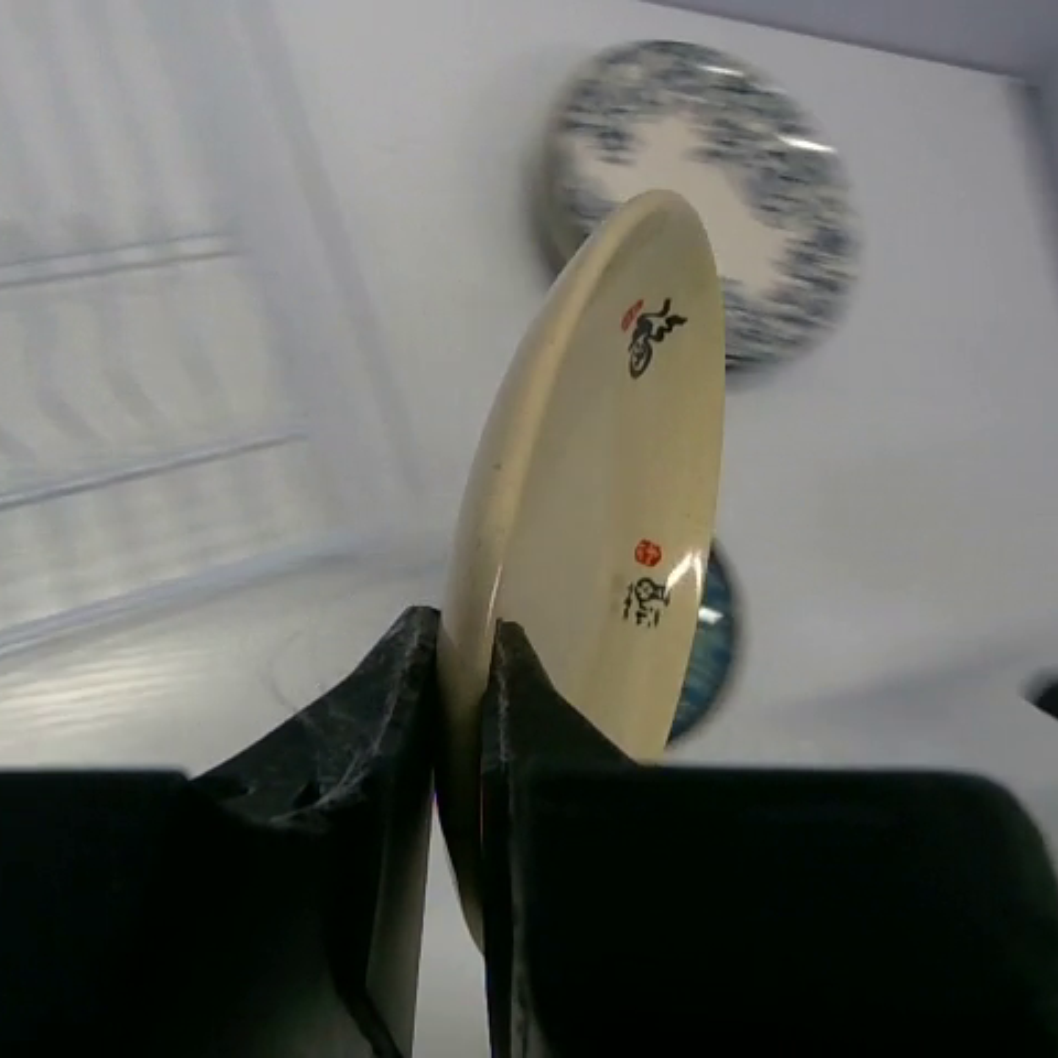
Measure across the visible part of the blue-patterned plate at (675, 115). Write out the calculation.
Real size ~ 22.1 cm
Edges: (562, 100), (848, 290)
Apparent size = sqrt((848 - 562)**2 + (290 - 100)**2) = 343 px
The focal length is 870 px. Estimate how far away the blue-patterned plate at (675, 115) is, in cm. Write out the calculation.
Depth = focal length * real size / apparent size = 870 * 22.1 / 343 = 56.1 cm
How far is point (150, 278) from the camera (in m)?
0.453
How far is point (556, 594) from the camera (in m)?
0.188
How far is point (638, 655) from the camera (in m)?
0.225
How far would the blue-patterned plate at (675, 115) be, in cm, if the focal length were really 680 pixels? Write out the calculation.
Depth = focal length * real size / apparent size = 680 * 22.1 / 343 = 43.8 cm
